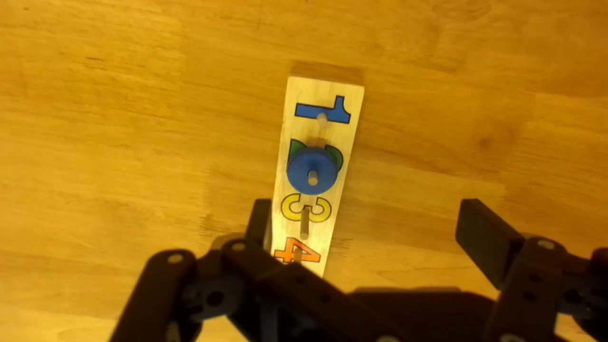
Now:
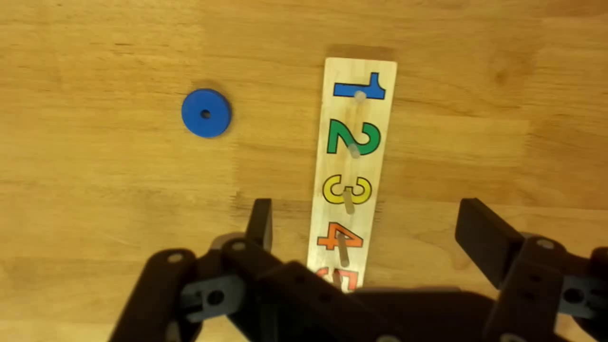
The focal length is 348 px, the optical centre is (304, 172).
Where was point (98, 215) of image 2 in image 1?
[63, 219]
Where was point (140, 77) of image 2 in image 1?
[113, 94]
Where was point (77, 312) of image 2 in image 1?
[40, 301]
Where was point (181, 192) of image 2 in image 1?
[150, 207]
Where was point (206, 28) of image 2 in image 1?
[187, 54]
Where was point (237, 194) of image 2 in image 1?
[207, 215]
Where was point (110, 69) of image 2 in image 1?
[81, 82]
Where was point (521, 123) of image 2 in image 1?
[496, 186]
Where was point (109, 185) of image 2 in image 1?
[76, 193]
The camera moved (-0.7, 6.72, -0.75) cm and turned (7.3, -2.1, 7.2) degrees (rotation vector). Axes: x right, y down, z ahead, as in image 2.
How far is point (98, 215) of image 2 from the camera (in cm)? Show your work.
Same point in image 1: (63, 219)
Lens distortion: small
Corrected for the turn = (63, 219) rotated by (-7.3, 2.1, -7.2) degrees = (85, 293)
Disparity in y = 293 − 215 = 78 px
Pixels from centre = 293 − 172 = 121 px
Depth = (focal length × move down − pixels from centre × move ahead) / disparity = (348 × 6.72 − 121 × (-0.75)) / 78 = (2338.56 − (-90.75)) / 78 = 2429.31 / 78 = 31.1 cm
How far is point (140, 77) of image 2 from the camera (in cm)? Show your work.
Same point in image 1: (113, 94)
Lens distortion: small
Corrected for the turn = (113, 94) rotated by (-7.3, 2.1, -7.2) degrees = (127, 163)
Disparity in y = 163 − 77 = 86 px
Pixels from centre = 163 − 172 = -9 px
Depth = (focal length × move down − pixels from centre × move ahead) / disparity = (348 × 6.72 − (-9) × (-0.75)) / 86 = (2338.56 − 6.75) / 86 = 2331.81 / 86 = 27.1 cm
